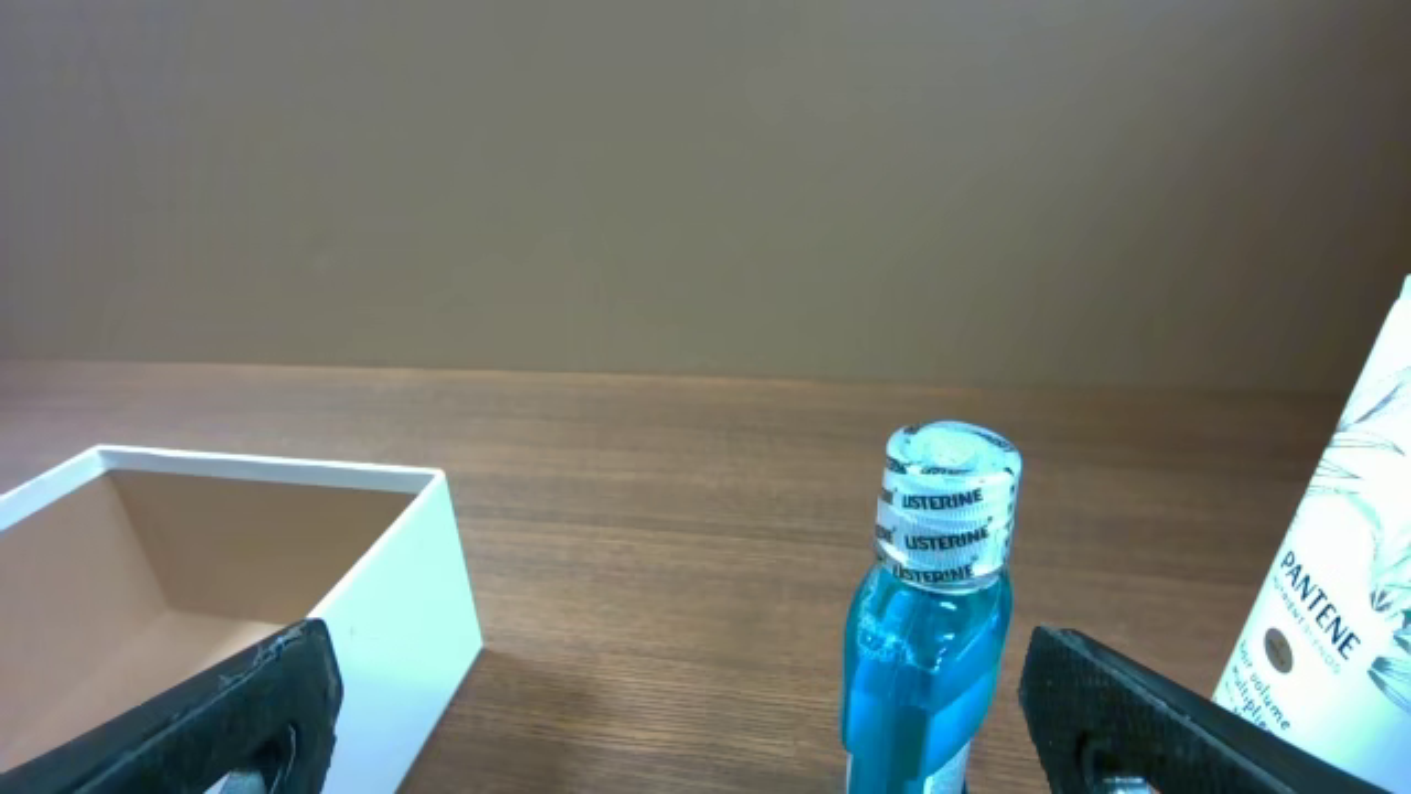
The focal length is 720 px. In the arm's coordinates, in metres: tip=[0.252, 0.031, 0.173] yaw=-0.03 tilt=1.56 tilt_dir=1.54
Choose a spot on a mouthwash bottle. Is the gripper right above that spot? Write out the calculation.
Mouthwash bottle: pixel (909, 660)
Going straight down, the gripper lands: below the picture
Offset right in the picture ≈ 0.047 m
Offset up in the picture ≈ 0.052 m
Picture right, in the arm's axes = (cos(yaw), sin(yaw)) = (cos(-0.03), sin(-0.03)) = (1.000, -0.030)
Picture up, in the arm's axes = (-sin(yaw), cos(yaw)) = (0.030, 1.000)
Move = offset right * picture right + offset up * picture up = 0.047 * (1.000, -0.030) + 0.052 * (0.030, 1.000) = (0.049, 0.051) m
New position = tip + move = (0.252, 0.031) + (0.049, 0.051) = (0.301, 0.082) m
Distance to move = sqrt(0.049^2 + 0.051^2) = 0.071 m
Lined up (within 0.02 m)? 0.071 >= 0.02, so no
